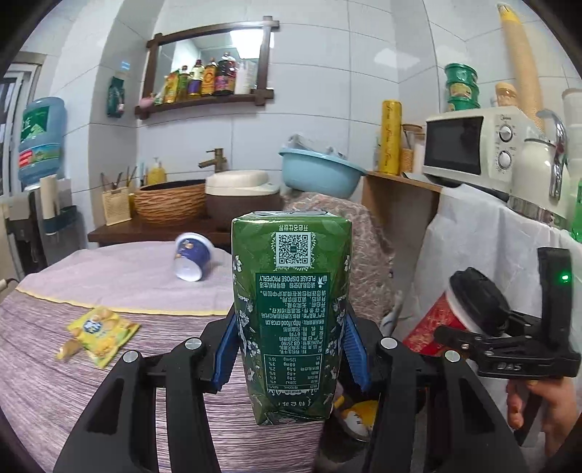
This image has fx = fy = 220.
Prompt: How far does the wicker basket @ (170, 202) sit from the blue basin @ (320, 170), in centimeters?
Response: Around 53.1 centimeters.

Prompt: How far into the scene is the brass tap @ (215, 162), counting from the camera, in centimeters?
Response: I'd say 95.4 centimeters.

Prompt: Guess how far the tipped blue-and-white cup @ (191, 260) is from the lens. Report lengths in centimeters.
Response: Maybe 38.6 centimeters.

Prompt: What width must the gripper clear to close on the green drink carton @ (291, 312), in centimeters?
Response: I'd estimate 4.6 centimeters.

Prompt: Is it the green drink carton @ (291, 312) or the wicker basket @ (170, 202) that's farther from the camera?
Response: The wicker basket is deeper.

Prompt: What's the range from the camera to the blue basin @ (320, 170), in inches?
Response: The depth is 28.5 inches.

